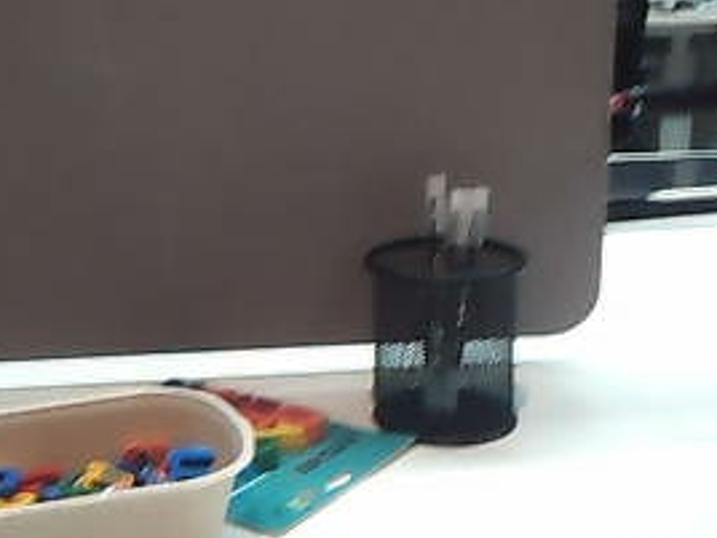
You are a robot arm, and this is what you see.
From the lens, the spot at pixel [549, 442] is about 0.667 m away.
From the lens, the spot at pixel [712, 108] is about 1.120 m away.
From the lens, the spot at pixel [402, 472] is about 0.630 m away.
From the lens, the spot at pixel [587, 207] is about 0.752 m away.
From the lens, the spot at pixel [86, 453] is about 0.595 m away.
From the lens, the spot at pixel [541, 464] is about 0.640 m away.
The vector from the spot at pixel [712, 108] to the spot at pixel [549, 442] has a length of 0.558 m.
